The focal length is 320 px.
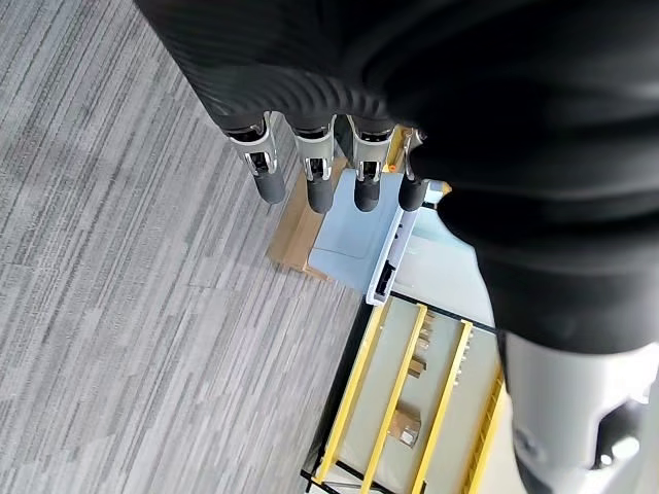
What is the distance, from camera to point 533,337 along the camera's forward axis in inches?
2.47

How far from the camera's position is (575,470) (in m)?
0.066

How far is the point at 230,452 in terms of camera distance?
1.359 m

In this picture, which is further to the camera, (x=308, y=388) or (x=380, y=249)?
(x=308, y=388)

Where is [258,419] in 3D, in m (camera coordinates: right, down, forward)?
(-0.358, 0.709, 1.488)

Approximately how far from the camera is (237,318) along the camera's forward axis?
1.093m

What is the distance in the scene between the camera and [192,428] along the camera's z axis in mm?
1073

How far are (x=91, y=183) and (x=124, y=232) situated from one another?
11.4cm

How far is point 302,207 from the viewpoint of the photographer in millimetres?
1125

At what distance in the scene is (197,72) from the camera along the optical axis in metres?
0.079

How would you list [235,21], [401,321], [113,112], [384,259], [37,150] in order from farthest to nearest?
[401,321] > [384,259] > [113,112] > [37,150] > [235,21]

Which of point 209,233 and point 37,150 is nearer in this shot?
point 37,150

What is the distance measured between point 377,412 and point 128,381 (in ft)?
5.961

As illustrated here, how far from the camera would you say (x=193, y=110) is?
27.99 inches

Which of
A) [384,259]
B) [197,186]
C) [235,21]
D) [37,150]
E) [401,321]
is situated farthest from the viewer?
[401,321]

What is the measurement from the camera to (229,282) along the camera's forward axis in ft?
3.293

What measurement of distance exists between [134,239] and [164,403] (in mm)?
517

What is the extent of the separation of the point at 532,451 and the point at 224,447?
4.923ft

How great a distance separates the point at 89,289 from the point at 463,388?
7.117 feet

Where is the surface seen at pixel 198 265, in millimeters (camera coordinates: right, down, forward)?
(-374, -1, 872)

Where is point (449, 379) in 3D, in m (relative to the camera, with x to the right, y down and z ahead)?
(0.753, 0.761, 2.158)

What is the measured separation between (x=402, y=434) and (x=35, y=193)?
89.56 inches

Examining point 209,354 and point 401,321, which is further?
point 401,321
